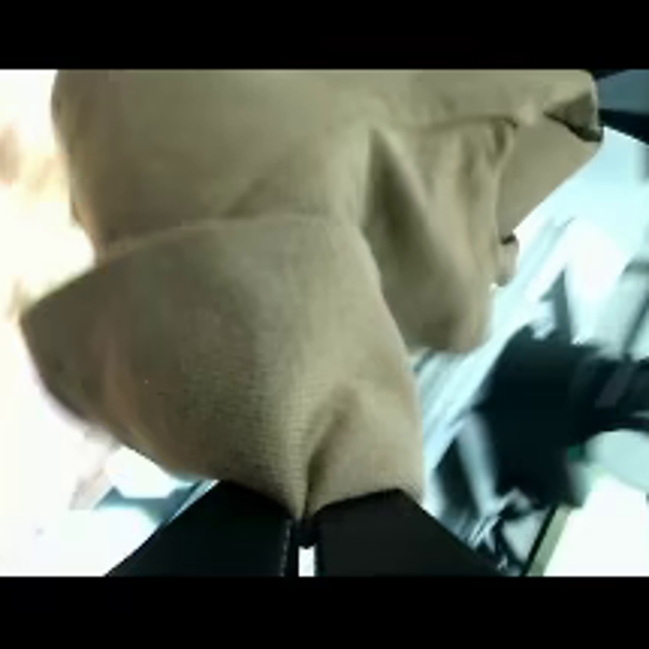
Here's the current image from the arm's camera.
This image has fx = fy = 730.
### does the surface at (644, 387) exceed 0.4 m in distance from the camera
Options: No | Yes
Yes

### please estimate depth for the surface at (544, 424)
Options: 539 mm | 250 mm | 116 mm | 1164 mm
539 mm

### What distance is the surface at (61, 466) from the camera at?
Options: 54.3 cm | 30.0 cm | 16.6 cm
30.0 cm

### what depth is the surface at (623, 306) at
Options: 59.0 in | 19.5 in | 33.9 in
33.9 in

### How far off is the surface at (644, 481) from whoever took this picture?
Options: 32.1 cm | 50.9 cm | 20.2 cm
50.9 cm

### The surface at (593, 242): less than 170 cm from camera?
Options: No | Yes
Yes

